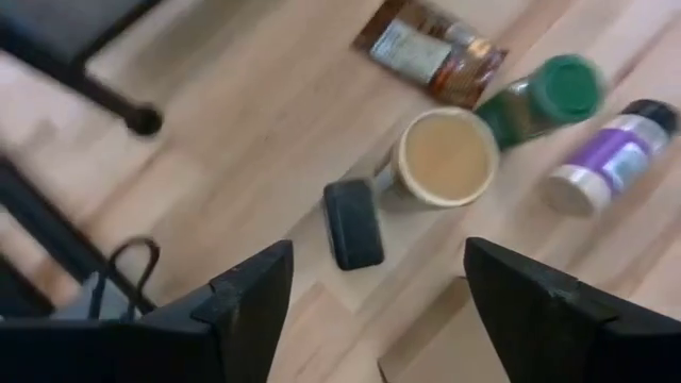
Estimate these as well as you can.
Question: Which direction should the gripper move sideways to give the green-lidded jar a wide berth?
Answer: Left

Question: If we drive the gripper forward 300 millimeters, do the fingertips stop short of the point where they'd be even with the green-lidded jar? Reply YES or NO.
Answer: NO

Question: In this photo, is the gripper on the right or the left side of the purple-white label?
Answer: Left

